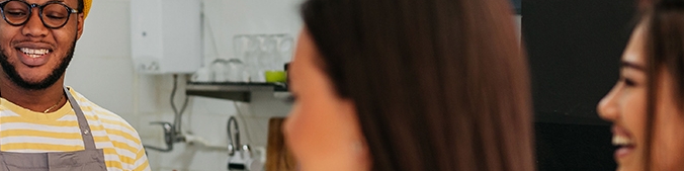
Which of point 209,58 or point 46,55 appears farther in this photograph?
point 209,58

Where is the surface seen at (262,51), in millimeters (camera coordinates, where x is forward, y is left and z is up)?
(4316, 349, 151)

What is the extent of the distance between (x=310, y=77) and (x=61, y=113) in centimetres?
143

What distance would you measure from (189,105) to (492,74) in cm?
420

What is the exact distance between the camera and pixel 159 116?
4996 millimetres

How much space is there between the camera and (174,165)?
4.91m

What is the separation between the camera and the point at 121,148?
2.18 meters

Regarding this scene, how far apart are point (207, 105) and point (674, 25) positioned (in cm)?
373

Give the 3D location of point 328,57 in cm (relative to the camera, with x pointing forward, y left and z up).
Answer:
(81, 1, 2)

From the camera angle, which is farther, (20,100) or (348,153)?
(20,100)

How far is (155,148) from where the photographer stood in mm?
4898

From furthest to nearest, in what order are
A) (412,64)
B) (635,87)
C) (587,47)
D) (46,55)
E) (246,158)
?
(246,158) → (587,47) → (46,55) → (635,87) → (412,64)

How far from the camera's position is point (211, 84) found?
4478mm

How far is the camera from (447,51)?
0.75m

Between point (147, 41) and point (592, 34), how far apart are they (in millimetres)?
2665

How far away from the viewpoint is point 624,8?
95.4 inches

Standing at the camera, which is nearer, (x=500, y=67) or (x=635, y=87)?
(x=500, y=67)

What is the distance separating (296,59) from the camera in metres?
0.86

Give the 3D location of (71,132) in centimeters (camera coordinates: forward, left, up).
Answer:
(211, 59, -10)

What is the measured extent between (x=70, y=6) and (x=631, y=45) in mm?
1238

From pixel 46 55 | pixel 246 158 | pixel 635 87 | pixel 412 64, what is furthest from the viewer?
pixel 246 158

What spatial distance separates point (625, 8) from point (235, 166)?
8.12ft

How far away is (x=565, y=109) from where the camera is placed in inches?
98.8
